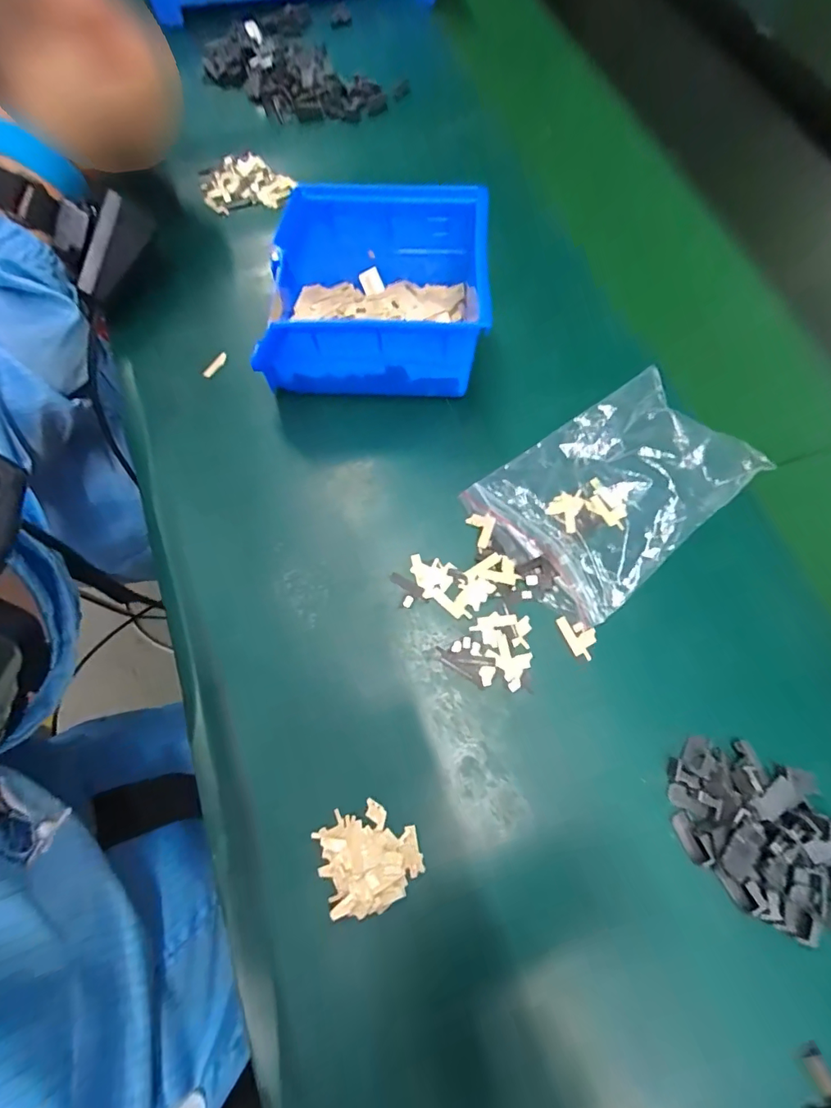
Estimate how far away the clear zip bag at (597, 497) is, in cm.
28.2
